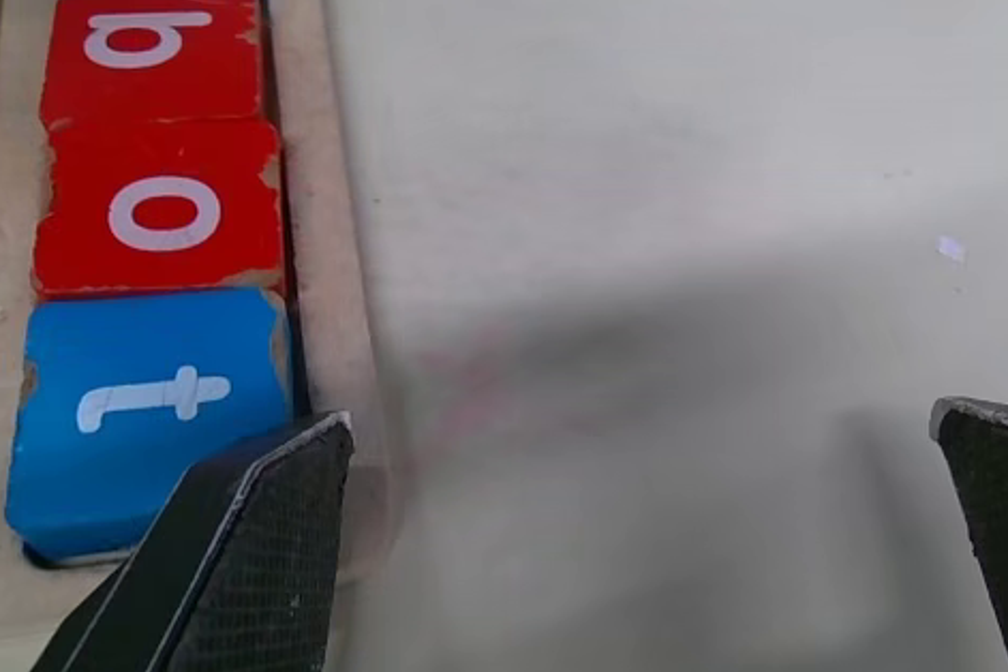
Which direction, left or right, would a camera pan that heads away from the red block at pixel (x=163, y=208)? Right
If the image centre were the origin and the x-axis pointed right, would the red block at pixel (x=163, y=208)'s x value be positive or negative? Negative
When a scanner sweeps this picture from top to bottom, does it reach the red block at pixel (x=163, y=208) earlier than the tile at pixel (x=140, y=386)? Yes
